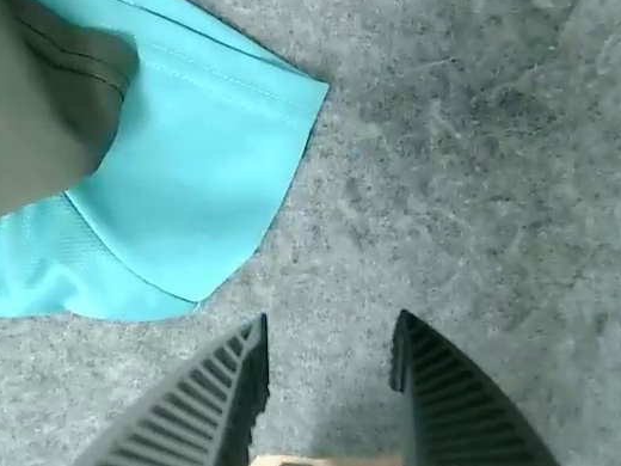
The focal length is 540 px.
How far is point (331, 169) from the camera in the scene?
213 mm

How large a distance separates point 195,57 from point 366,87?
0.06m

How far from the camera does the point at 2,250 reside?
0.20 meters

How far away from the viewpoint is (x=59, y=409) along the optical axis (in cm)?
23.7

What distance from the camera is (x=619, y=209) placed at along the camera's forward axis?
0.720ft

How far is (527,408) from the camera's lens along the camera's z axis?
0.786 feet

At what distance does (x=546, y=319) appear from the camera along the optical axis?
0.752ft

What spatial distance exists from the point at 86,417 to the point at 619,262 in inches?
9.38

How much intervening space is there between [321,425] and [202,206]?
10.9 cm

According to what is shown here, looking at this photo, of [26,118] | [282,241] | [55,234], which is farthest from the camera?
[282,241]

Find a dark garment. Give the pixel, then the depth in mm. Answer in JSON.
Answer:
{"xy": [7, 91], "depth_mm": 167}

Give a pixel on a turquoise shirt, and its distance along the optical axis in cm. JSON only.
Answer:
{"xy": [188, 161], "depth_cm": 20.5}

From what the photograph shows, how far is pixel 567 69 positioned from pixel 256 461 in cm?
20.8

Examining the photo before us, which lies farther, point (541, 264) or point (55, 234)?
point (541, 264)

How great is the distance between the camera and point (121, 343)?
0.755 feet

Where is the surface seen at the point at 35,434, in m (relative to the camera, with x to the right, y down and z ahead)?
(-0.122, 0.090, 0.240)

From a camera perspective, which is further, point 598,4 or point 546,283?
point 546,283

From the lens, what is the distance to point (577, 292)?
22.7 cm

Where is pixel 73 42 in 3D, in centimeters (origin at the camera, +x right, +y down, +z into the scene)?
(-8.2, -6.6, 19.0)
